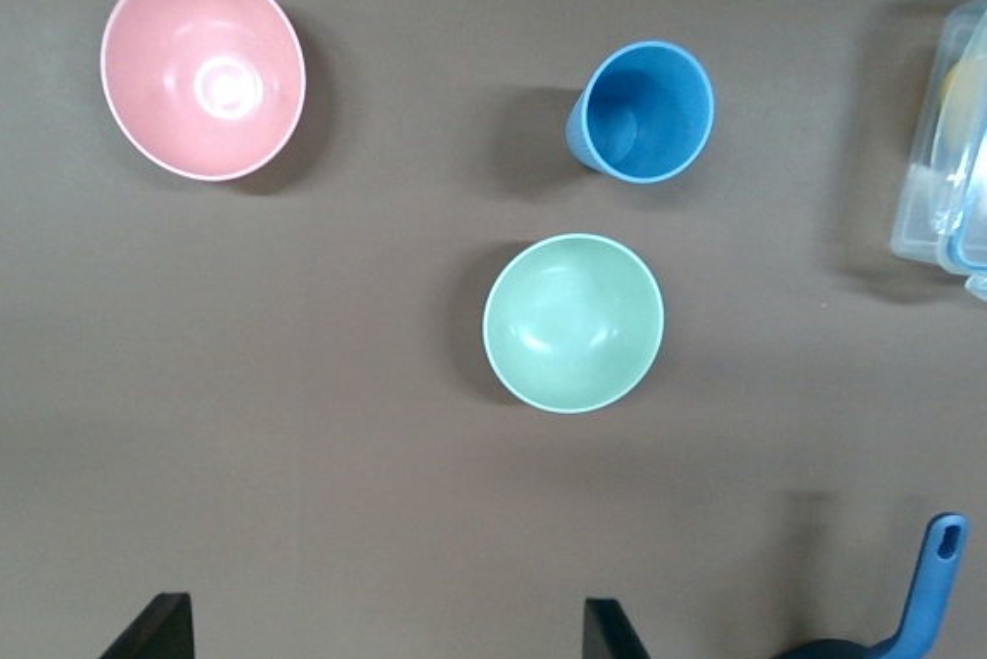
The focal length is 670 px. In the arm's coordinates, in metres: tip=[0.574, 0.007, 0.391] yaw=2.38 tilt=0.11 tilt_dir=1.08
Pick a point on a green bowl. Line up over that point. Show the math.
Green bowl: pixel (574, 313)
Going straight down, the gripper lands at: (406, 338)
Gap right in the image ≈ 0.137 m
Gap up in the image ≈ 0.020 m
Image right, in the arm's axes = (cos(yaw), sin(yaw)) = (cos(2.38), sin(2.38)) = (-0.724, 0.690)
Image up, in the arm's axes = (-sin(yaw), cos(yaw)) = (-0.690, -0.724)
Move = gap right × image right + gap up × image up = 0.137 × (-0.724, 0.690) + 0.020 × (-0.690, -0.724) = (-0.113, 0.080) m
Goal = tip + move = (0.574, 0.007) + (-0.113, 0.080) = (0.461, 0.087) m
Distance to move = √((-0.113)² + 0.080²) = 0.138 m
Lined up already (within 0.02 m)? 0.138 ≥ 0.02, so no
